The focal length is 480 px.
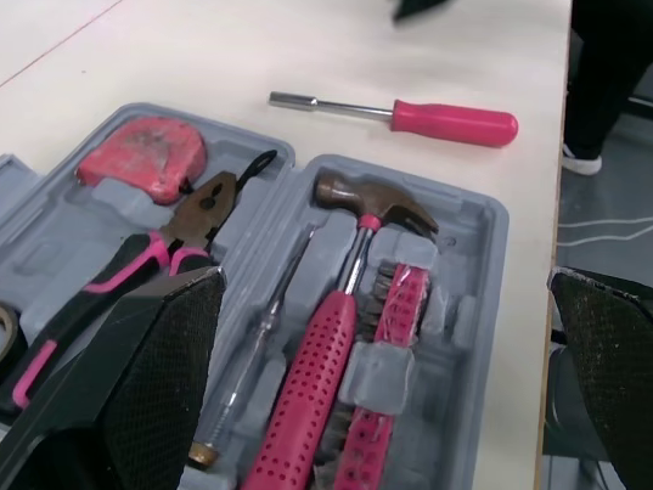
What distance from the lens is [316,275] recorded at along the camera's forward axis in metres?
0.24

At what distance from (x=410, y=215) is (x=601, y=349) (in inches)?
7.38

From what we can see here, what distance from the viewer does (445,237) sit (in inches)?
10.59

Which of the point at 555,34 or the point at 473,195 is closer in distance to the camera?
the point at 473,195

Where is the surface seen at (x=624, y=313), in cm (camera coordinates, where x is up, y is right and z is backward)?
(-1.1, 4.9, -7.6)

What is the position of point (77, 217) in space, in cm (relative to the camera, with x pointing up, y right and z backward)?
(1.5, -13.5, -26.5)

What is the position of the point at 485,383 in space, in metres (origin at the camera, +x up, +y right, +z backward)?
(-0.062, 0.071, -0.211)

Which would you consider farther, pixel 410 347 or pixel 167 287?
pixel 410 347

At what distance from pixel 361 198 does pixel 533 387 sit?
0.13m

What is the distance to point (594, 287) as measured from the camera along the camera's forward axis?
8.6cm

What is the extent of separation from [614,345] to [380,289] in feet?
0.54

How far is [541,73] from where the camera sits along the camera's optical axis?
1.336ft

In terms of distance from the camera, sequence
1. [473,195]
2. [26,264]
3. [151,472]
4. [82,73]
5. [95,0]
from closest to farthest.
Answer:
[151,472]
[26,264]
[473,195]
[82,73]
[95,0]

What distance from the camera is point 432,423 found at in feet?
0.68

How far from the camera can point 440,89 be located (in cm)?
38.0

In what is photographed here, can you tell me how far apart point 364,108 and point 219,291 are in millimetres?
277

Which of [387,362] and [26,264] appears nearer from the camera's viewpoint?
[387,362]

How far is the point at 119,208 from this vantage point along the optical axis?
0.863ft

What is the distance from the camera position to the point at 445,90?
1.245ft

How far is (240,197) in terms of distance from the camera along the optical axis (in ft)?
0.90

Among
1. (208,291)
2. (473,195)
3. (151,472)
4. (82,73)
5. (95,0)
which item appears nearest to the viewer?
(151,472)

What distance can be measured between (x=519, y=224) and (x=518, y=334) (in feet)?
0.27

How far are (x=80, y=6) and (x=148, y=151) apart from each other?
23.9 cm
